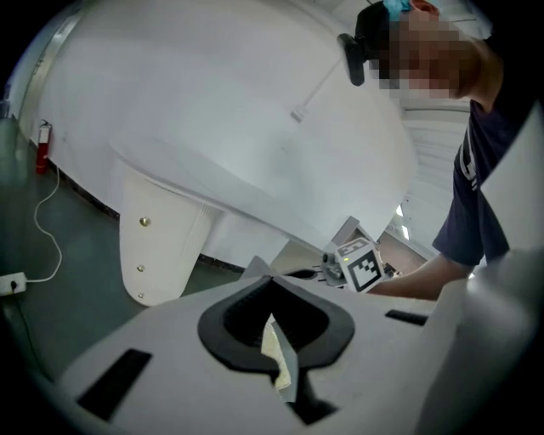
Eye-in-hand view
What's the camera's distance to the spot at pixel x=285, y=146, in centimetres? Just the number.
73.5

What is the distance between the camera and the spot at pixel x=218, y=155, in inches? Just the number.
26.2

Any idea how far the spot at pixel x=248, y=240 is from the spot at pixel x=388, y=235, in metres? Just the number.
5.384

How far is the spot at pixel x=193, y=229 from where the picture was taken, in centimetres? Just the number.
37.6

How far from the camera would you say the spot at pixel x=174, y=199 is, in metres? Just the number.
0.278

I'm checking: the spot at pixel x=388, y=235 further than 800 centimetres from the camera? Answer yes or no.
No.

